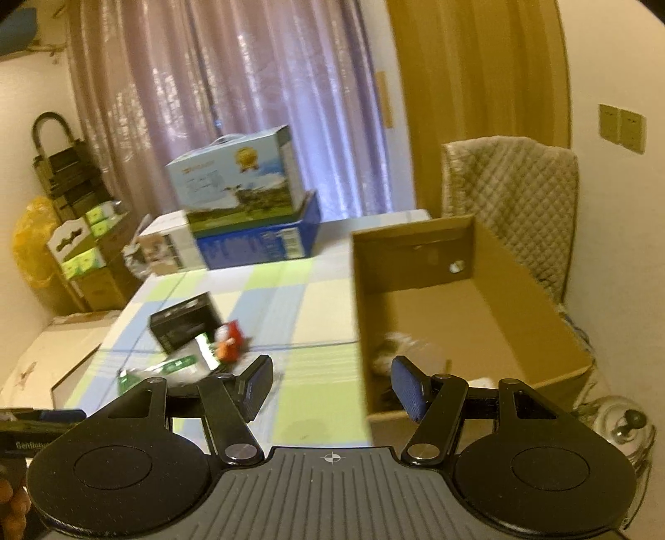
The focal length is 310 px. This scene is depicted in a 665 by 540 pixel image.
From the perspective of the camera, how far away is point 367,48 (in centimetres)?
115.5

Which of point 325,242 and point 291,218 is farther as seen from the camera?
point 325,242

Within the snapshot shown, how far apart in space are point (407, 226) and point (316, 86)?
124.3 cm

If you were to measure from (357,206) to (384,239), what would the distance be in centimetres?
123.1

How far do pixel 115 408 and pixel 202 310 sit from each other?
468 mm

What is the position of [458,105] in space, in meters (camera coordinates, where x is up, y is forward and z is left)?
(0.461, 0.642, -0.319)

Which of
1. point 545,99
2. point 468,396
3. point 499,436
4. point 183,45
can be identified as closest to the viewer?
point 499,436

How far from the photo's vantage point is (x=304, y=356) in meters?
0.48

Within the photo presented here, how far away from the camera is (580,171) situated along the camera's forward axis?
631mm

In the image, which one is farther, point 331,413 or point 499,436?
point 331,413

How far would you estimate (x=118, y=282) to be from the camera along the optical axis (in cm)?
119.6

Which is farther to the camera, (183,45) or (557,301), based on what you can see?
(183,45)

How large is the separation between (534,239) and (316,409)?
2.504ft

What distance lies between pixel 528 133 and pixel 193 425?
3.270 feet

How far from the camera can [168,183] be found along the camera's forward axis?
1650 millimetres

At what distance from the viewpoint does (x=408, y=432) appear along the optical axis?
0.771 feet

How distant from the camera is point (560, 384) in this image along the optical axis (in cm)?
20.7

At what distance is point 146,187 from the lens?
166.2 centimetres

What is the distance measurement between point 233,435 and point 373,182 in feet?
5.39

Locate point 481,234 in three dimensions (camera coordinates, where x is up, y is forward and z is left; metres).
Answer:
(0.085, 0.451, -0.238)

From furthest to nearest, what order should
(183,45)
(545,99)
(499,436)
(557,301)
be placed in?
(183,45)
(557,301)
(545,99)
(499,436)

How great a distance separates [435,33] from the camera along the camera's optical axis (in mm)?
535

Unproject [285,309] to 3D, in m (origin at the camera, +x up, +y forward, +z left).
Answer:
(-0.040, 0.581, 0.087)
